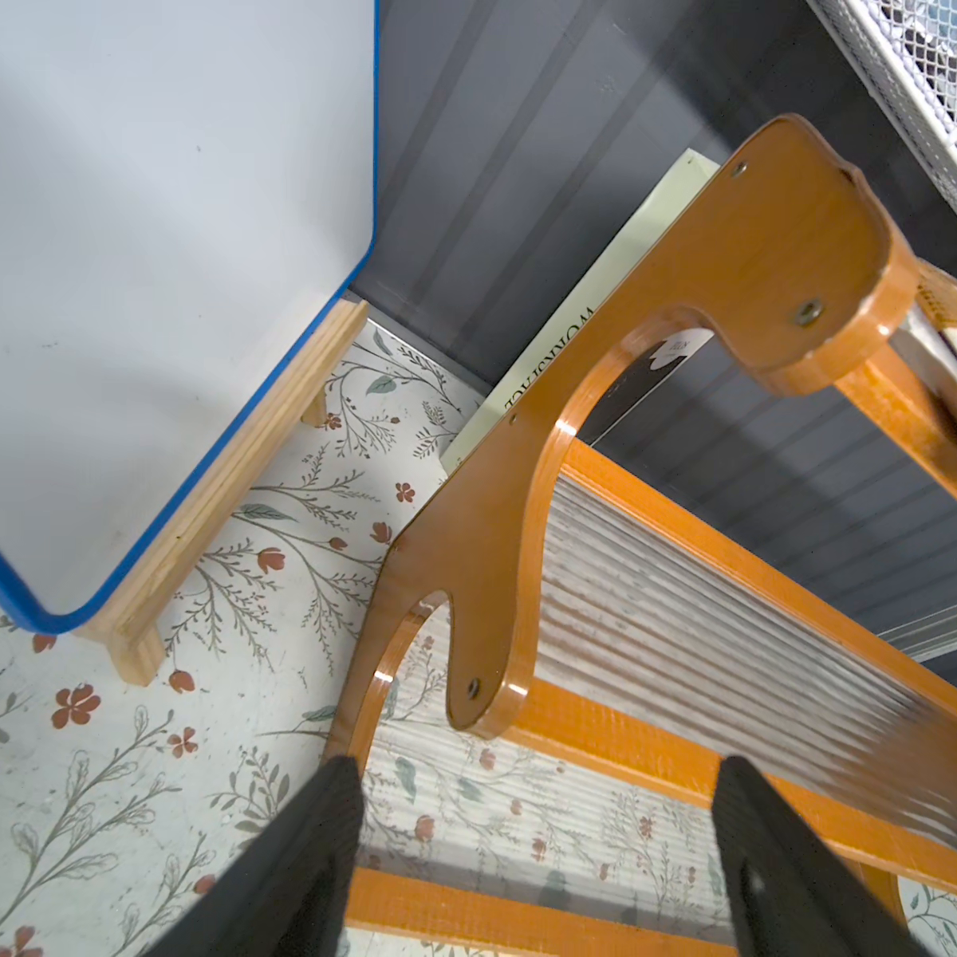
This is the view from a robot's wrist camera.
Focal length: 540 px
Prompt: Looking down the gripper's axis, how far ahead of the tips is the blue-framed whiteboard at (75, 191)? Measure in cm. Just the number.
Response: 9.8

Prompt: Is the blue-framed whiteboard sitting left or right of the fingertips?
Response: left

